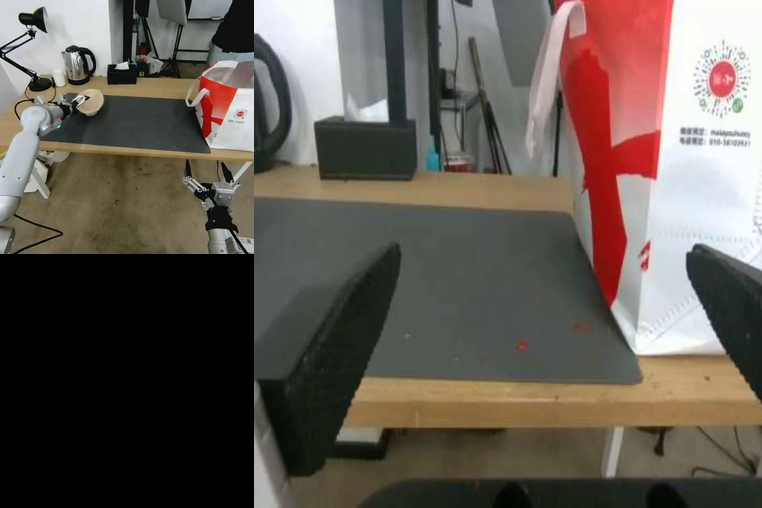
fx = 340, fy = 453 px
Q1. Depth check: is the bag at <725, 176> in front of the spot at pixel <555, 71> from the camera's point of view? (yes/no)
A1. yes

Q2. Depth check: is the spot at pixel <535, 147> in front of the spot at pixel <395, 348> from the camera's point of view? (yes/no)
A2. no

Q3. Depth check: is the spot at pixel <445, 32> in front of the spot at pixel <401, 178> from the camera's point of view? (yes/no)
A3. no

Q4. Depth check: is the spot at pixel <300, 157> in front of the spot at pixel <579, 421> from the camera's point of view? (yes/no)
A4. no

Q5. How far apart are the bag at <725, 176> and the spot at pixel <300, 157> in real space, point to point? Report lengths in meters.
A5. 0.949

Q6. What distance separates the spot at pixel <579, 421> from the spot at pixel <555, 71>? Report lengths in meters.
A6. 0.246

Q7. Distance from the spot at pixel <445, 32> to the spot at pixel <535, 147>? Report lengths in meters.
A7. 2.668

